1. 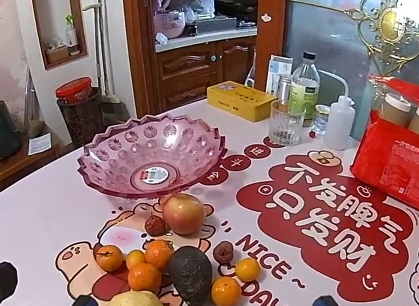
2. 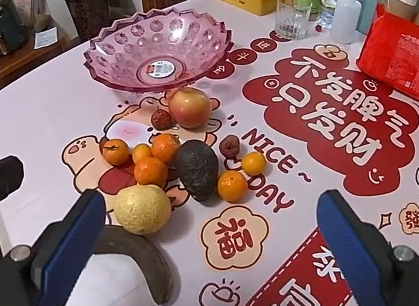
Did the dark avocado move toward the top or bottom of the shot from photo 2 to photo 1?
bottom
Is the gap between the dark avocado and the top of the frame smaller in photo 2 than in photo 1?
yes
